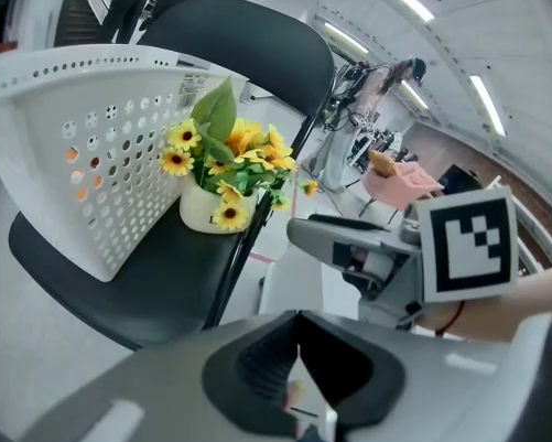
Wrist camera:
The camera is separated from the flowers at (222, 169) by 19.9cm.
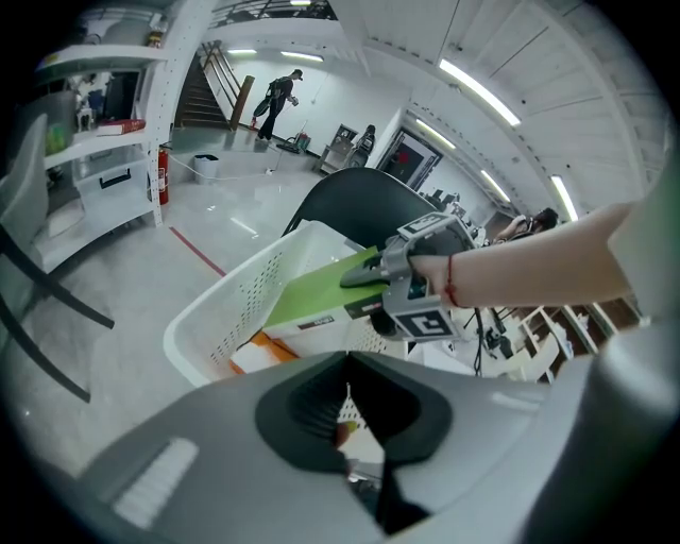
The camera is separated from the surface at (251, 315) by 27.3cm.
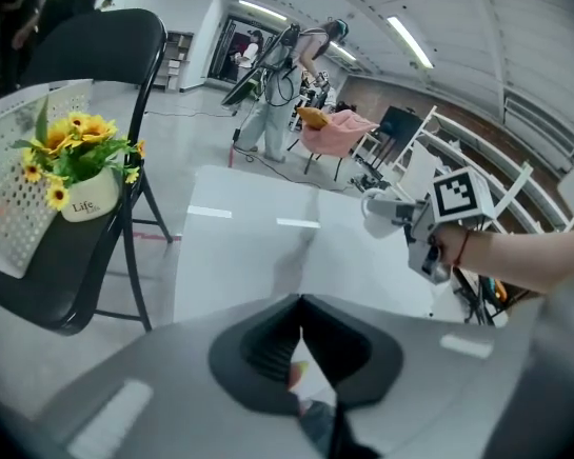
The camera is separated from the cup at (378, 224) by 27.9cm.
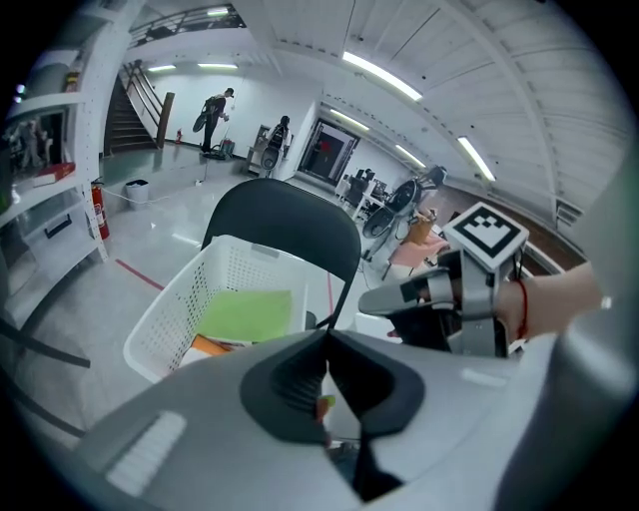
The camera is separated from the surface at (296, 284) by 43.3cm.
